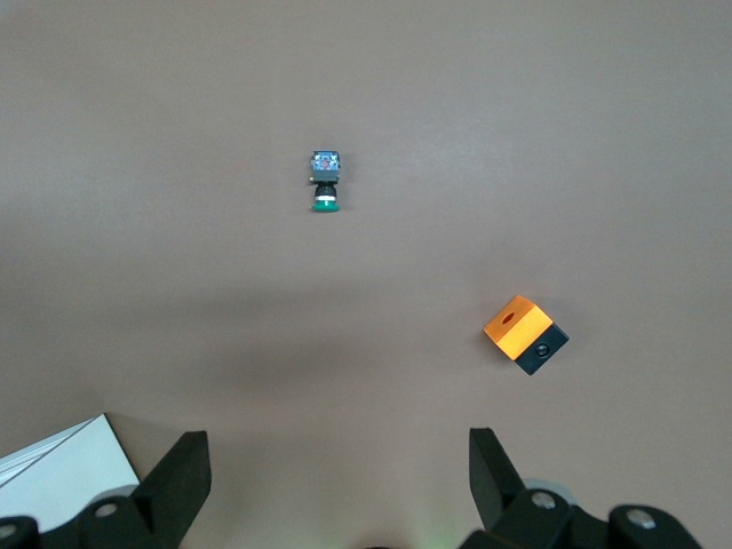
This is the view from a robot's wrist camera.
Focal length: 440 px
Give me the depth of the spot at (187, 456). 137 millimeters.
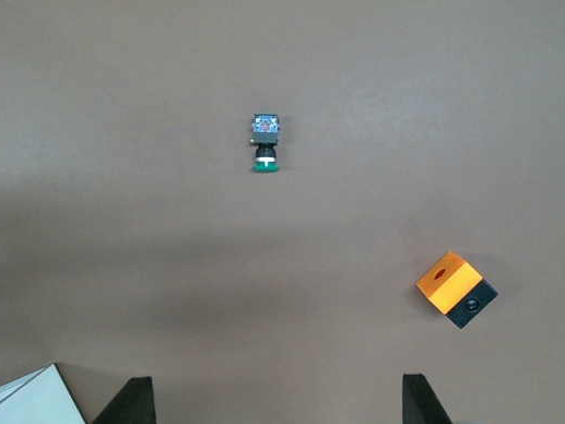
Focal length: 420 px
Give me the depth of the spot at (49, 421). 625 millimeters.
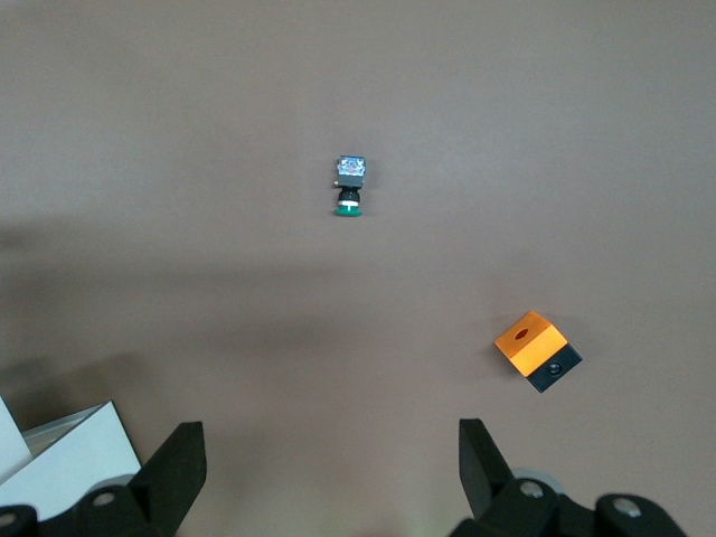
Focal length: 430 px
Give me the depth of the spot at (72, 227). 624 millimeters.
